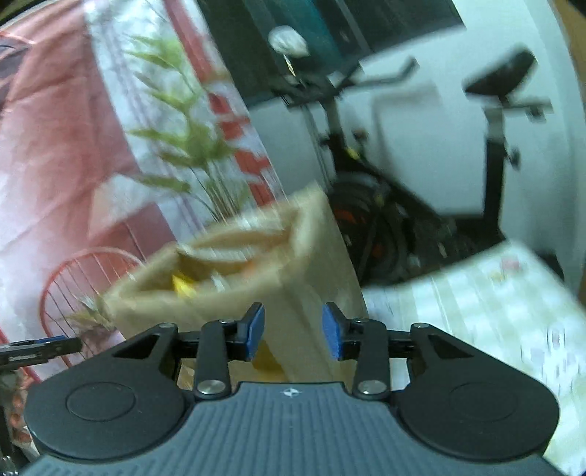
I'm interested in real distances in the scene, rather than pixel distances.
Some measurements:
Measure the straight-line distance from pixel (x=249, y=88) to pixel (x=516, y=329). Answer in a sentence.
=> distance from pixel (x=249, y=88) to pixel (x=516, y=329) is roughly 151.0 cm
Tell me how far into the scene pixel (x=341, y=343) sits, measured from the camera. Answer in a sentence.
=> Seen from the camera, pixel (x=341, y=343) lies at a depth of 9.2 cm.
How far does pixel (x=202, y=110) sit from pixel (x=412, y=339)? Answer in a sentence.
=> Taking depth into account, pixel (x=412, y=339) and pixel (x=202, y=110) are 83.3 cm apart.
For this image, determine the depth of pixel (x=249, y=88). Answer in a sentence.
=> Seen from the camera, pixel (x=249, y=88) lies at a depth of 130.2 cm.
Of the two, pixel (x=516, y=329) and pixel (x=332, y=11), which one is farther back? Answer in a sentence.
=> From the camera's viewpoint, the farther of pixel (x=516, y=329) and pixel (x=332, y=11) is pixel (x=332, y=11).
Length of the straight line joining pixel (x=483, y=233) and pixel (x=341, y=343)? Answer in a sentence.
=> Between pixel (x=483, y=233) and pixel (x=341, y=343), the distance is 81.2 cm.
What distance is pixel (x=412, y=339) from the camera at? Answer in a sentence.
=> From the lens, pixel (x=412, y=339) is about 8.3 cm away.
